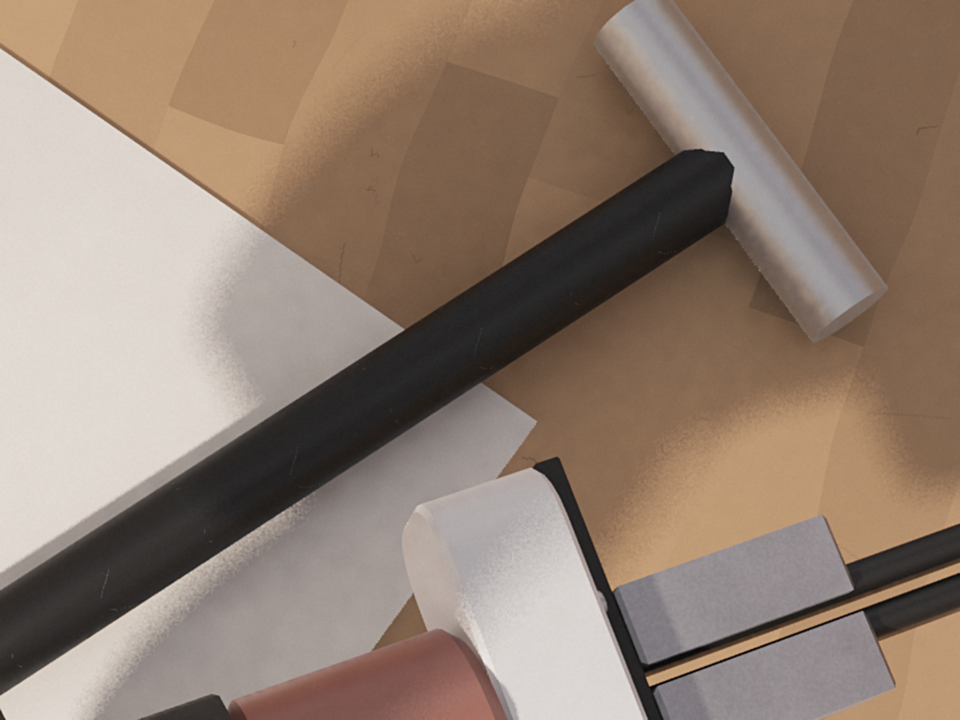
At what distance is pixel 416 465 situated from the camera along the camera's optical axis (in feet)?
2.067

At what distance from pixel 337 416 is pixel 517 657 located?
18.6 cm

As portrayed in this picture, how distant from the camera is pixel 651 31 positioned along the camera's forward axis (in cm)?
63.6

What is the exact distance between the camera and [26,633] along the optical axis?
59.2 cm

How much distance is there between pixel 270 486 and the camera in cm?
60.4

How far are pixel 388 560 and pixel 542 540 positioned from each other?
18.8 centimetres

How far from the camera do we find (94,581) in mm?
595

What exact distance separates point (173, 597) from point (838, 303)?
0.205 meters

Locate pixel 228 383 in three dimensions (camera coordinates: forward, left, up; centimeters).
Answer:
(63.6, 7.3, -0.7)

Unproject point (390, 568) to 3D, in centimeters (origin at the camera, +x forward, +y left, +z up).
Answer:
(62.2, 2.5, -5.9)

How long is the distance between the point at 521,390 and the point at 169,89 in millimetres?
141

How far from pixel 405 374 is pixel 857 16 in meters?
0.184

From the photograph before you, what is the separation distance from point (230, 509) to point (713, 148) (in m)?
0.172

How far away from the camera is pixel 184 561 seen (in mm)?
602

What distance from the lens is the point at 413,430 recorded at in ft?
2.075

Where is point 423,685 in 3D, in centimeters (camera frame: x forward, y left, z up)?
(42.7, 1.1, -6.3)

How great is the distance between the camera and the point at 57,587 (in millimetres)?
595

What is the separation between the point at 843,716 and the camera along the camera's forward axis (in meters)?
0.615
